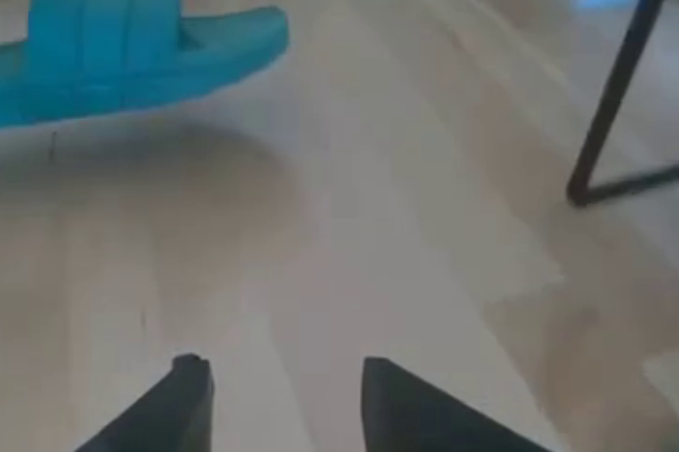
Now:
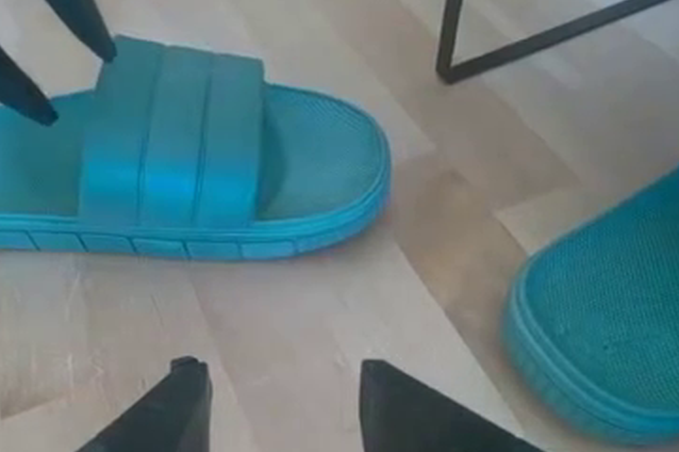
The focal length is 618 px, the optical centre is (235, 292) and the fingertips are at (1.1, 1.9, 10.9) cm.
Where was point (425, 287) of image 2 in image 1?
[558, 435]
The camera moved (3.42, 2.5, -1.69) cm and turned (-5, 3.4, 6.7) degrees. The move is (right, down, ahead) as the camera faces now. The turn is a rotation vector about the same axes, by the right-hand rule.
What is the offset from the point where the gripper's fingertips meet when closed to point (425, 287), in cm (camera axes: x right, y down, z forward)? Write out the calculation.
Same point in image 1: (558, 435)
Lens distortion: small
With the camera's turn undone = (558, 435) rotated by (5, -3.4, -6.7) degrees = (519, 341)
Disparity in x = 519 - 425 = 94 px
Pixels from centre = 519 - 235 = 284 px
Depth = (focal length * move right - pixels from centre * move ahead) / disparity = (618 * 3.42 - 284 * (-1.69)) / 94 = (2113.56 - (-479.96)) / 94 = 2593.52 / 94 = 27.6 cm
Right of the camera = (x - centre x) * depth / focal length = (425 - 235) * 27.6 / 618 = 8.5 cm
Down from the camera = (y - centre y) * depth / focal length = (287 - 292) * 27.6 / 618 = -0.2 cm
Offset = (right, down, depth) - fingertips = (8.5, -0.2, 27.6) - (1.1, 1.9, 10.9) = (7.4, -2.1, 16.7) cm
If I closed now, would that point be between the fingertips? no
